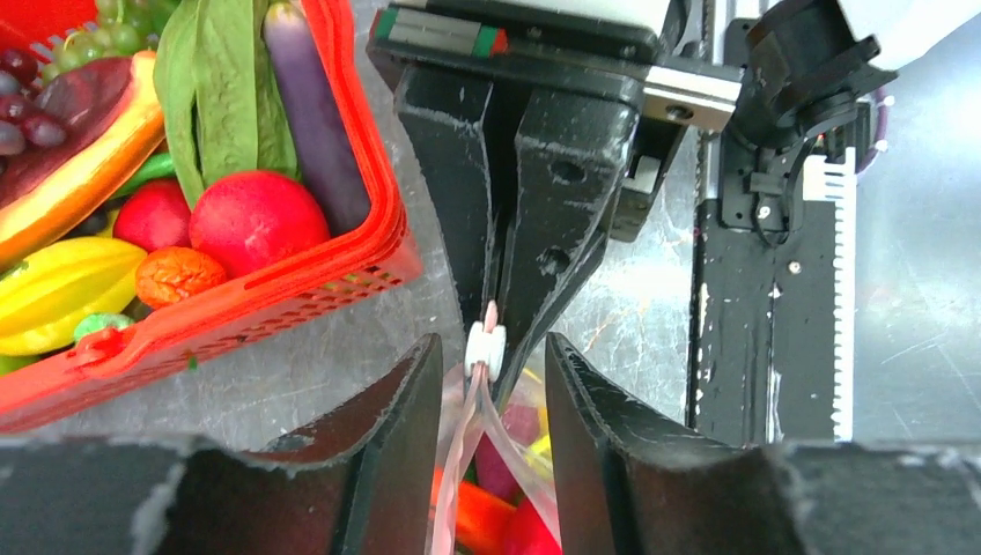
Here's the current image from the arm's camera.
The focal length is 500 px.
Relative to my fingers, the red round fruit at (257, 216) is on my left.
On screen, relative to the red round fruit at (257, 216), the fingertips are lower.
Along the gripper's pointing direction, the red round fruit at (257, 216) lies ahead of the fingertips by 12.2 cm.
